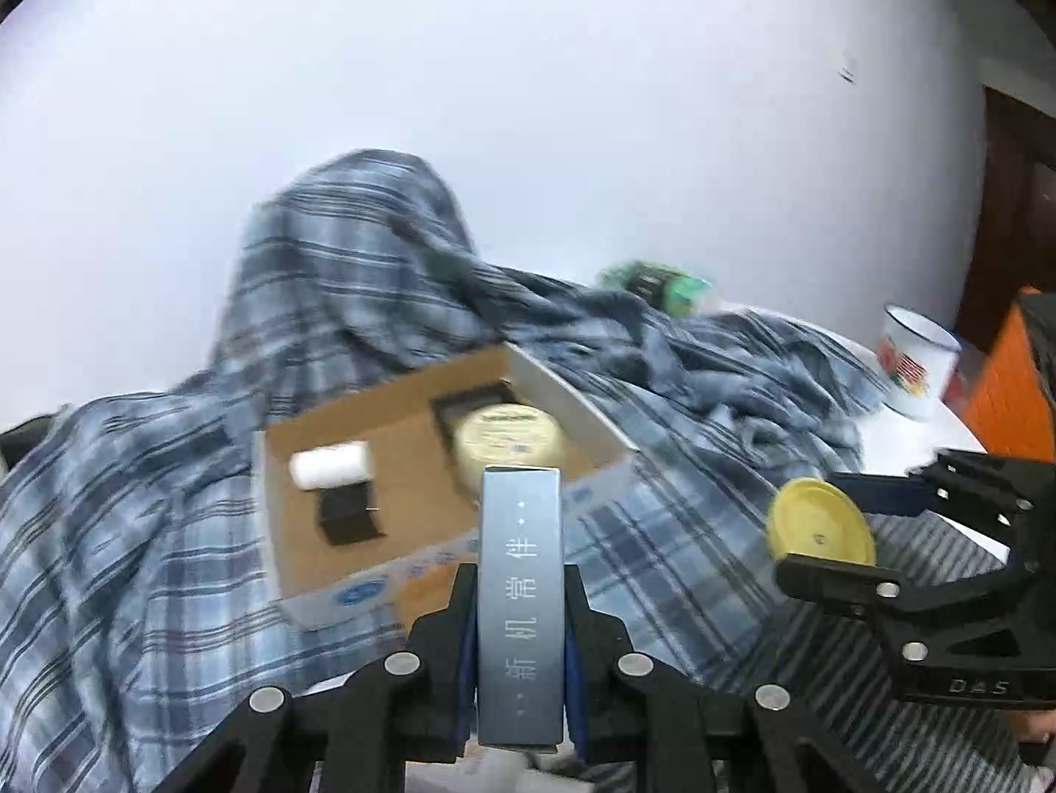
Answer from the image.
[request] need width of the grey box seen at column 522, row 605
Answer in mm.
[reply] Roughly 19mm
[request] Which has more distance from the camera: the cardboard tray seen at column 342, row 597 or the grey box seen at column 522, row 605?
[reply] The cardboard tray
[request] Report the point-to-point distance between the cardboard tray seen at column 342, row 597 and the grey box seen at column 522, row 605. Answer in mm.
[reply] Roughly 177mm
